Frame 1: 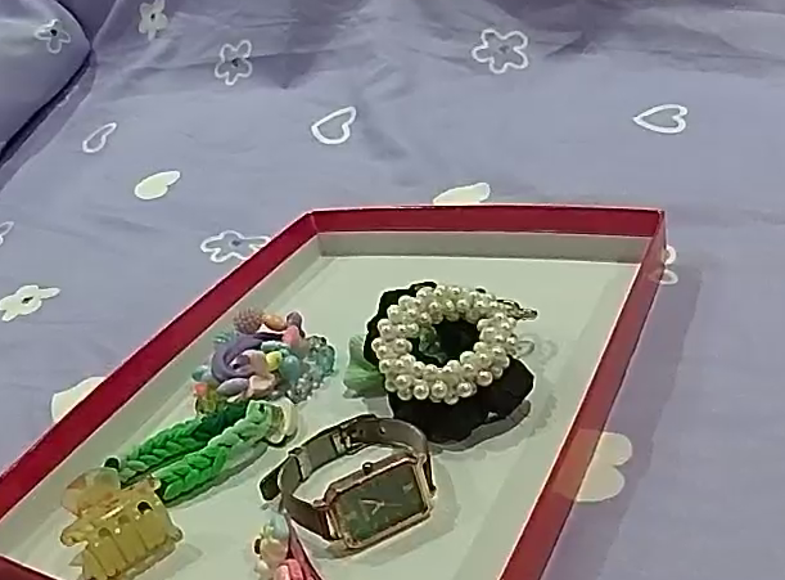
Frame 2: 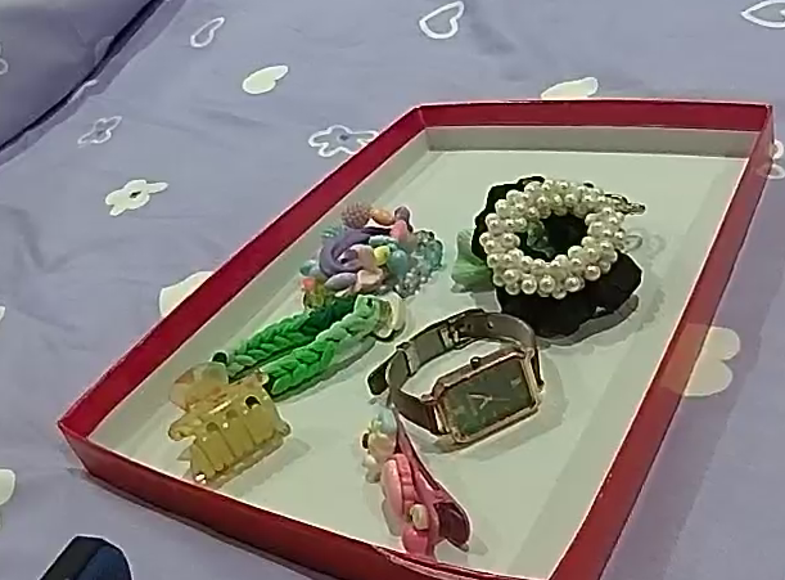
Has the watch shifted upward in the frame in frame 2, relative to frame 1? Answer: yes
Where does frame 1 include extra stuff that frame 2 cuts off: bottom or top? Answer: top
